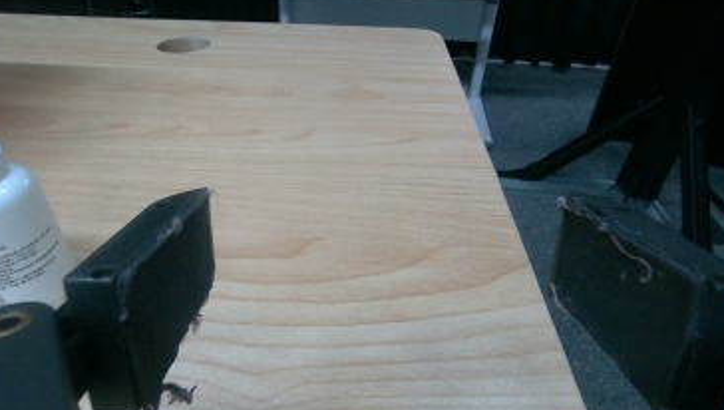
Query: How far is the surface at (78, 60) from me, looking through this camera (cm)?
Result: 35.9 cm.
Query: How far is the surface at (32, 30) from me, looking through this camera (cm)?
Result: 41.9 cm.
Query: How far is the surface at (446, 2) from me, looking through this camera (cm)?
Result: 149.6 cm.
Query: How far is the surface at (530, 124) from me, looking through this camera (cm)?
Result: 161.6 cm.
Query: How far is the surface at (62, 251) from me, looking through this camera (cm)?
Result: 15.1 cm.
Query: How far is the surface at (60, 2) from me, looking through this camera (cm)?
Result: 134.7 cm.
